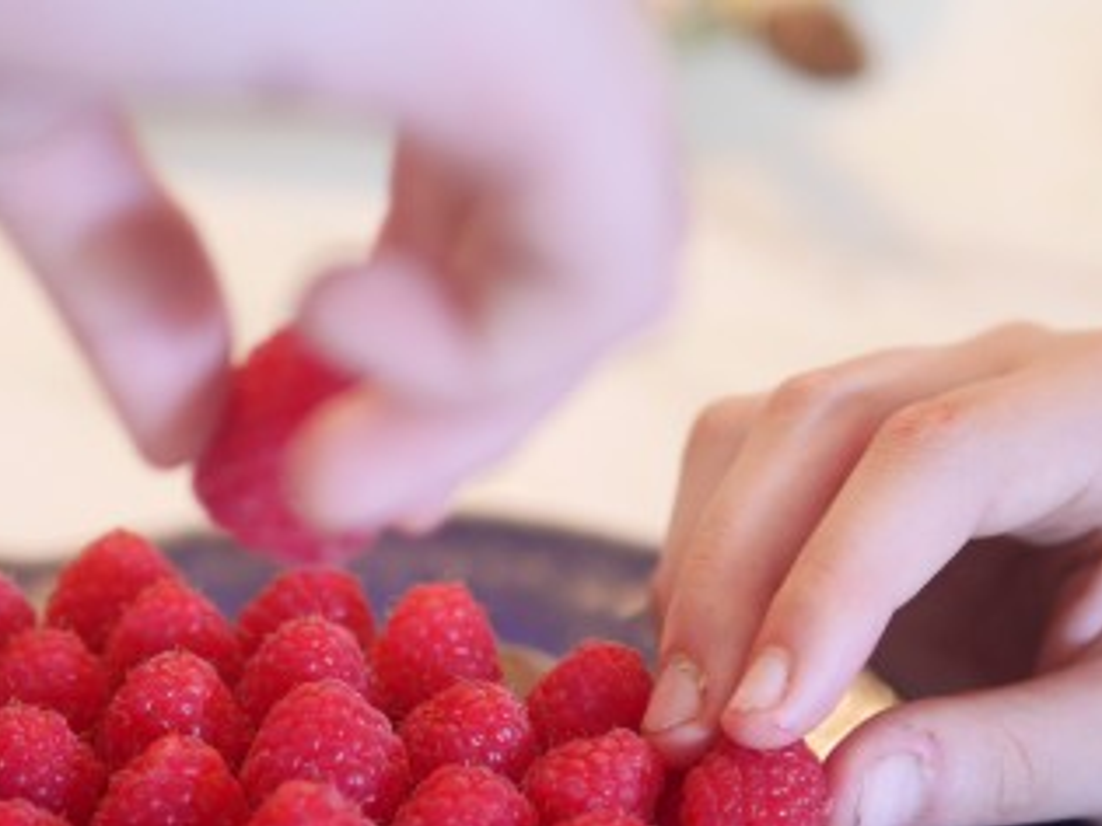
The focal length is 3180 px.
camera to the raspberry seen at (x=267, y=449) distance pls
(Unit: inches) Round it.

The image puts the raspberry seen at (x=267, y=449) at a depth of 12 inches.

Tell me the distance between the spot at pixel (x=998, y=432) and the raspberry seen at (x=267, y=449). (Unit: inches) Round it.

Measured in 3D, the distance from the spot at pixel (x=998, y=432) to the raspberry seen at (x=267, y=449) is 4 inches.

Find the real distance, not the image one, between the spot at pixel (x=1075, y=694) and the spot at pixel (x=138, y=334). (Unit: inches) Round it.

Between the spot at pixel (x=1075, y=694) and the spot at pixel (x=138, y=334), the distance is 5 inches.

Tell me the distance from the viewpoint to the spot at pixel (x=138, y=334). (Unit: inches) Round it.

Relative to the camera, the spot at pixel (x=138, y=334) sits at a depth of 12 inches.

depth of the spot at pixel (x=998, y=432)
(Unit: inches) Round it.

The depth at the spot at pixel (x=998, y=432) is 14 inches.

